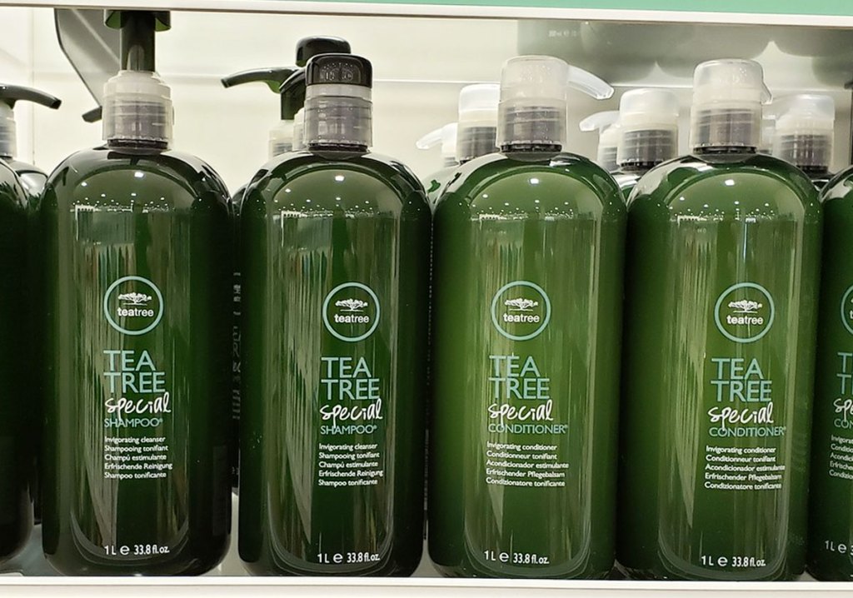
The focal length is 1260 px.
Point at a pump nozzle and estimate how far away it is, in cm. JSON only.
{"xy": [137, 83], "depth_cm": 62.2}
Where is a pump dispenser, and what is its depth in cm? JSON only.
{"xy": [136, 339], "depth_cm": 60.5}
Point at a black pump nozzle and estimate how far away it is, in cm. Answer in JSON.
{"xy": [267, 78], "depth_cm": 81.2}
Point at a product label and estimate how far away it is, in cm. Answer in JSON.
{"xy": [521, 398], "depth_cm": 60.4}
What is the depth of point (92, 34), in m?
0.795
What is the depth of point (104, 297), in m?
0.602
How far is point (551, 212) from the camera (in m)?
0.598
